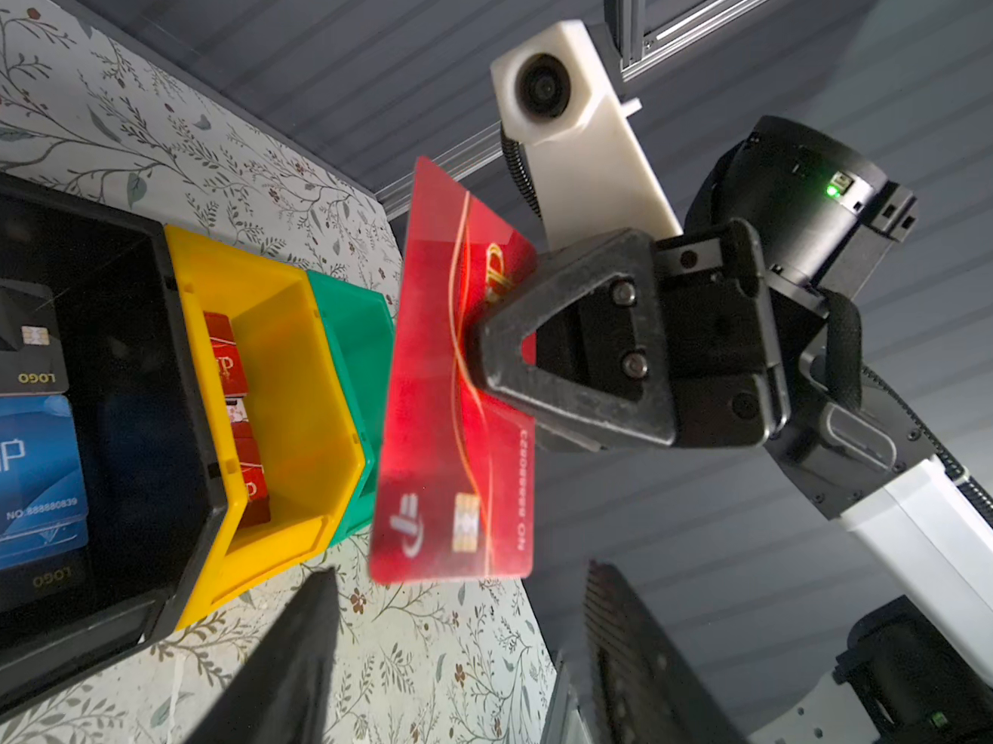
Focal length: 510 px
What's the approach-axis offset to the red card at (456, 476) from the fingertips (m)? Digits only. 0.014
